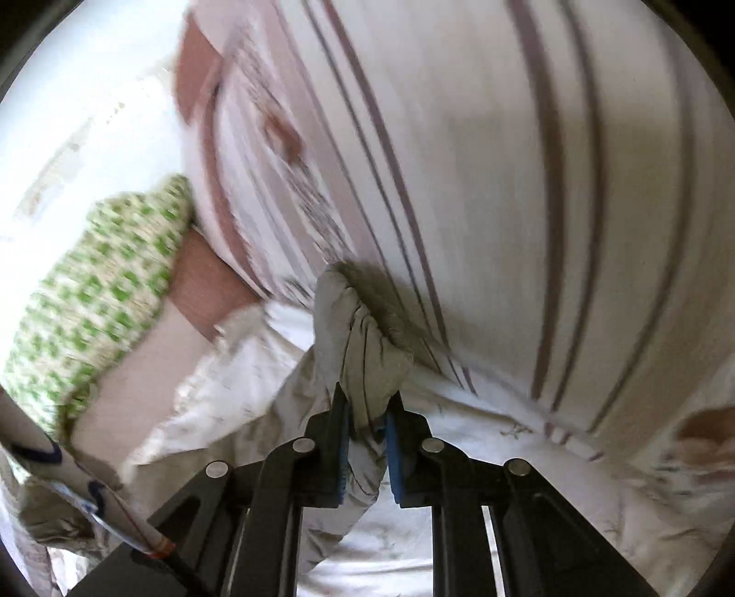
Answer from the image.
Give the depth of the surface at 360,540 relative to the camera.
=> It's about 17.0 centimeters away.
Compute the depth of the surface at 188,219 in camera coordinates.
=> 40.7 centimeters, roughly.
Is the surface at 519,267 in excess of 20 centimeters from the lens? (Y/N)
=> N
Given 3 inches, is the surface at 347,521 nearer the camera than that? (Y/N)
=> N
